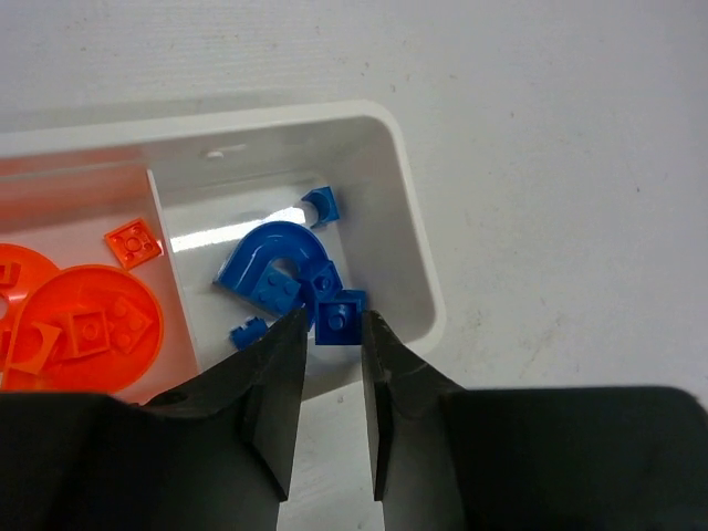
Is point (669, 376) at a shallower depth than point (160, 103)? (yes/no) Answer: No.
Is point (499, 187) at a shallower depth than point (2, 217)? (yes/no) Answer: No.
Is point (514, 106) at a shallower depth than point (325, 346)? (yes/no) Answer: No.
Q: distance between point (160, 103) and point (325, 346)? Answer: Around 13.1 cm.
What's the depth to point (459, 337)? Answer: It's about 24.4 cm away.
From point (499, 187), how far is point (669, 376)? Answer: Estimated: 19.8 cm.
